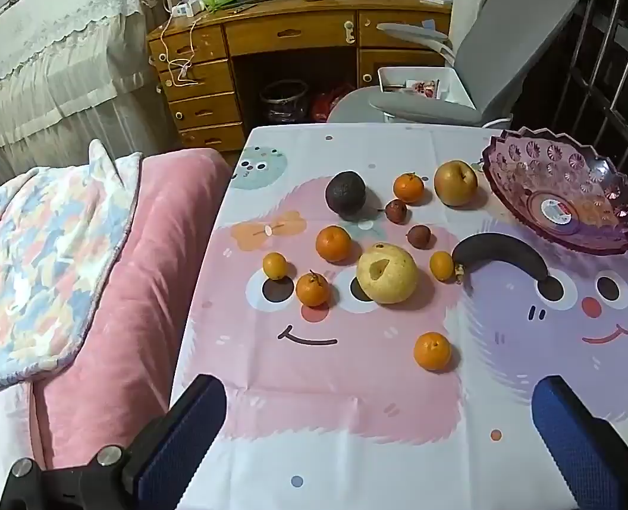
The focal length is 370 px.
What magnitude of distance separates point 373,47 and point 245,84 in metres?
0.599

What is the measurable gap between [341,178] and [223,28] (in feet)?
3.575

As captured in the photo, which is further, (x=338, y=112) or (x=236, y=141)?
(x=236, y=141)

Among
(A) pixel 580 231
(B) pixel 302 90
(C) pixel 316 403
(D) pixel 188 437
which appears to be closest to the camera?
(D) pixel 188 437

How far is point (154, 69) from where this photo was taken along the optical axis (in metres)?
1.384

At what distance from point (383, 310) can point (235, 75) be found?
1312mm

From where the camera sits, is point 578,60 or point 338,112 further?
point 338,112

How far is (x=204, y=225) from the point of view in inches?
33.45

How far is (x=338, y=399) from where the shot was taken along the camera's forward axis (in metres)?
0.372

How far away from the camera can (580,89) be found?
2.311 feet

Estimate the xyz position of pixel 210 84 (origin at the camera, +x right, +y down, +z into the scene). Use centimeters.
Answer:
(-45.1, -70.6, 137.2)

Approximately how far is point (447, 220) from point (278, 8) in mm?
1112

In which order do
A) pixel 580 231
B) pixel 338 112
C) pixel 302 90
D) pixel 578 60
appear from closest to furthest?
pixel 580 231 < pixel 578 60 < pixel 338 112 < pixel 302 90

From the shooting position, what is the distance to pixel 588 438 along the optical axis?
0.204 ft

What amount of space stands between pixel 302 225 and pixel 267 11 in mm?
1043

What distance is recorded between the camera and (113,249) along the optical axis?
735 millimetres

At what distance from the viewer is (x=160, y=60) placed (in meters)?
1.272

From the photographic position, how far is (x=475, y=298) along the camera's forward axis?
42.0 centimetres

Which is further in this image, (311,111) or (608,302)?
(311,111)

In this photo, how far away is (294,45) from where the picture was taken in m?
1.222

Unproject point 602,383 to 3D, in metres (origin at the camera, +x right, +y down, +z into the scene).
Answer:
(0.342, 0.154, 0.320)

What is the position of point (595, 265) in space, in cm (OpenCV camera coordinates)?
(40.6, 1.1, 41.9)

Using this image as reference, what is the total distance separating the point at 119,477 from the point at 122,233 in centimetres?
80.8
